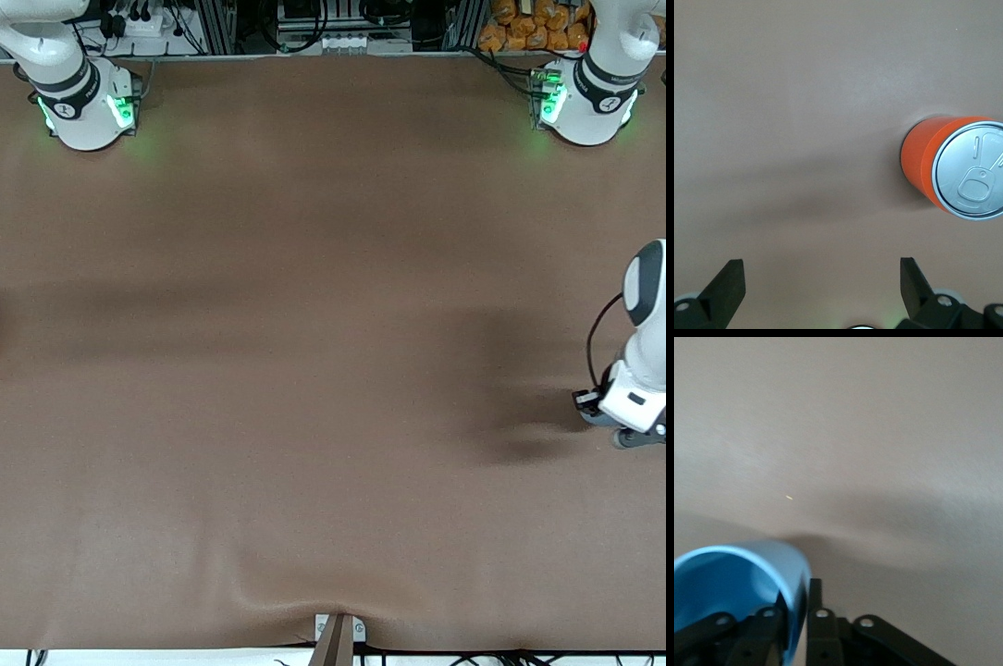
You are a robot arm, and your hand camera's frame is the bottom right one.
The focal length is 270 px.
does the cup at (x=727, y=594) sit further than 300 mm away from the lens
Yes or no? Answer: no
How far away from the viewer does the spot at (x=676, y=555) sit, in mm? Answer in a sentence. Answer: The spot at (x=676, y=555) lies at roughly 226 mm from the camera.
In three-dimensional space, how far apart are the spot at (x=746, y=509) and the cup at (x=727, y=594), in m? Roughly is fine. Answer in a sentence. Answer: Going straight from the spot at (x=746, y=509) to the cup at (x=727, y=594) covers 0.07 m.
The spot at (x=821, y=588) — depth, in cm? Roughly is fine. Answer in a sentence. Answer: The spot at (x=821, y=588) is at a depth of 15 cm.
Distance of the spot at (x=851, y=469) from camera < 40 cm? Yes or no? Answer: yes
